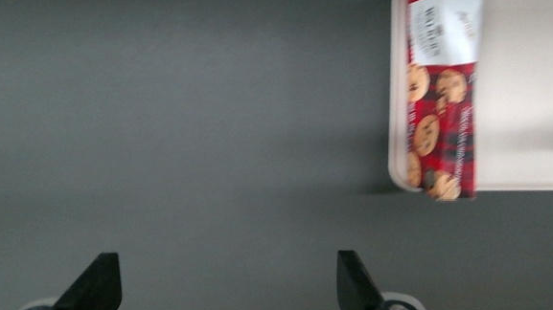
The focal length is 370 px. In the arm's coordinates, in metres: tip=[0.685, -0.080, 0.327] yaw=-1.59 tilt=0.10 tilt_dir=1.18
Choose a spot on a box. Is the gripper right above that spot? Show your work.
Box: pixel (442, 86)
Spot straight below the gripper: (264, 141)
Gap right in the image ~ 0.206 m
Gap up in the image ~ 0.070 m
Image right, in the arm's axes = (cos(yaw), sin(yaw)) = (cos(-1.59), sin(-1.59)) = (-0.019, -1.000)
Image up, in the arm's axes = (-sin(yaw), cos(yaw)) = (1.000, -0.019)
Move = gap right * image right + gap up * image up = 0.206 * (-0.019, -1.000) + 0.070 * (1.000, -0.019) = (0.066, -0.207) m
New position = tip + move = (0.685, -0.080) + (0.066, -0.207) = (0.751, -0.287) m
Distance to move = sqrt(0.066**2 + (-0.207)**2) = 0.217 m
Lined up (within 0.02 m)? 0.217 >= 0.02, so no
